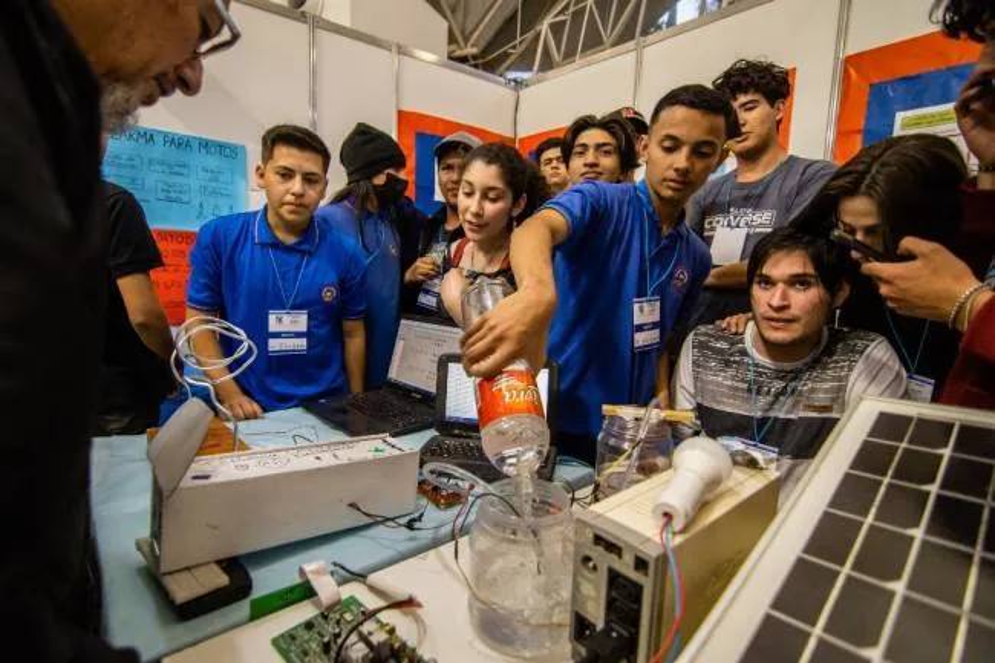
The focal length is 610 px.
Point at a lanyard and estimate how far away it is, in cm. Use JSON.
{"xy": [646, 244], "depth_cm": 130.3}
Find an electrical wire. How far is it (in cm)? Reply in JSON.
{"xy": [210, 362], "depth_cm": 116.6}
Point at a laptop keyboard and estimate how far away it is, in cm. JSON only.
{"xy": [473, 457], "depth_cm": 116.6}
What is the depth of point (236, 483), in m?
0.815
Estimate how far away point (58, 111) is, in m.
0.417
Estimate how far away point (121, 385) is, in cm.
140.1
